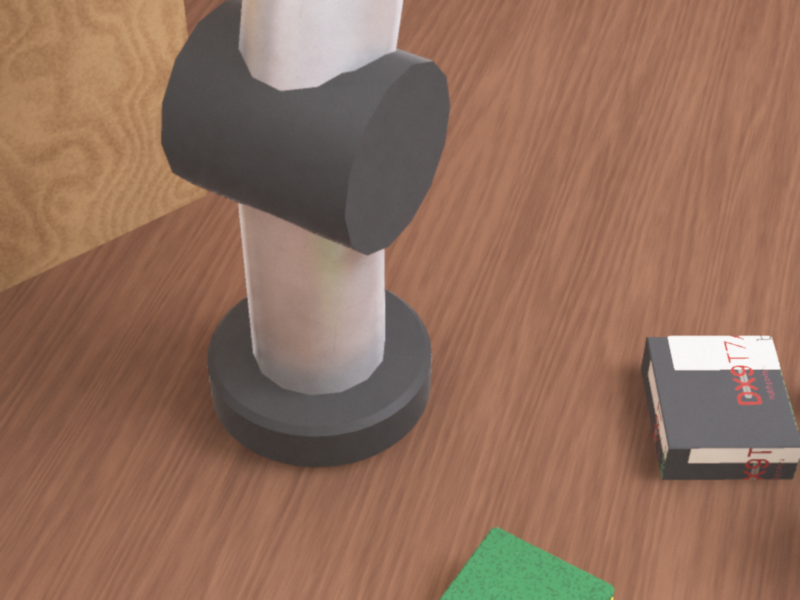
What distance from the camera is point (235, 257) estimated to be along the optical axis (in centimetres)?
92.4

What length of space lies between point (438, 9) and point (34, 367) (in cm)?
48.2

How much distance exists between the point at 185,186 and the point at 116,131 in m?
0.080

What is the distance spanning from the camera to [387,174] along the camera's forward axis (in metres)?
0.677

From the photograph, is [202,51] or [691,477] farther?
[691,477]

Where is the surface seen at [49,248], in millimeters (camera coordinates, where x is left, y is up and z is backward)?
(229, 34, -905)

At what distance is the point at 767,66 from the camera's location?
108.8 centimetres

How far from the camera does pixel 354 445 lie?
781 mm

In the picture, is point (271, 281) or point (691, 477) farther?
point (691, 477)

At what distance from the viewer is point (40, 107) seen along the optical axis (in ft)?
2.748

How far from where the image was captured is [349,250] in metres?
0.720

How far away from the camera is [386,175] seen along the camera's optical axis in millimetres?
677

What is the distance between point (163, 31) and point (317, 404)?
0.262 metres

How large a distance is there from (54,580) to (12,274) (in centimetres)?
23.9

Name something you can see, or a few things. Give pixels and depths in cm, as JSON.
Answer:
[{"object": "box", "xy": [719, 408], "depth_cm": 78.9}]

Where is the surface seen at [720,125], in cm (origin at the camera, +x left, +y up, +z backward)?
(-23.9, 13.0, -103.2)

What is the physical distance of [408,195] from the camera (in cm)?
70.9

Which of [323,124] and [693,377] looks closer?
[323,124]
